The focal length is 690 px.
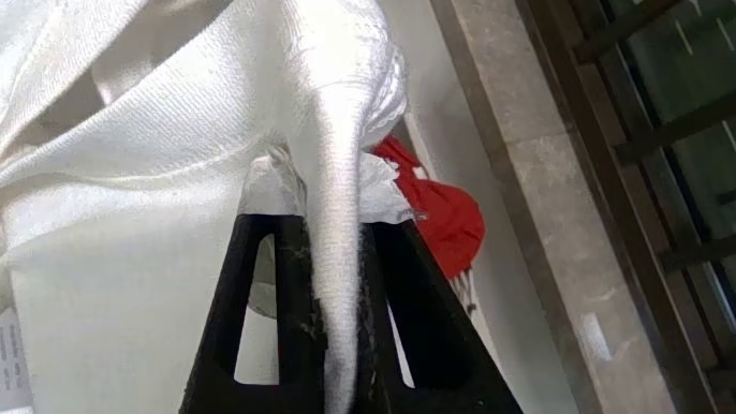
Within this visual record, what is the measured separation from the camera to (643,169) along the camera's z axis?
0.887 metres

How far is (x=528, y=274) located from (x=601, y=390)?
15.9 centimetres

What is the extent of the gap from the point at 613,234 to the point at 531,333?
0.523 ft

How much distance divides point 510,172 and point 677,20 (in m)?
0.244

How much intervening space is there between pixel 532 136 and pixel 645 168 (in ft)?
0.437

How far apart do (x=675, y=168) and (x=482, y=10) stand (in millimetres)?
302

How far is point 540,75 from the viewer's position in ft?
3.055

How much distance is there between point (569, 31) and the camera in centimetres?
90.9

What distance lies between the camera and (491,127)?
906 millimetres

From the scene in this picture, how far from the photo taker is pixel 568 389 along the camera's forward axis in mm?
908

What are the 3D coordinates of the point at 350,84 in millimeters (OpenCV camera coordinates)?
(-3, -17, 97)

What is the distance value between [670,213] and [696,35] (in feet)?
0.671

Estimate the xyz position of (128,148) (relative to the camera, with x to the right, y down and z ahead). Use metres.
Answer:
(-0.049, -0.012, 0.135)

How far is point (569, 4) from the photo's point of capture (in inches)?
36.16

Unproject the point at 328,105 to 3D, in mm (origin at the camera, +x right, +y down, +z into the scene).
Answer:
(-6, -14, 97)

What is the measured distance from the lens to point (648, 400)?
0.861 meters

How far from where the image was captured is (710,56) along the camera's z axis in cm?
79.7

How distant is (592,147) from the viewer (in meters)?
0.898
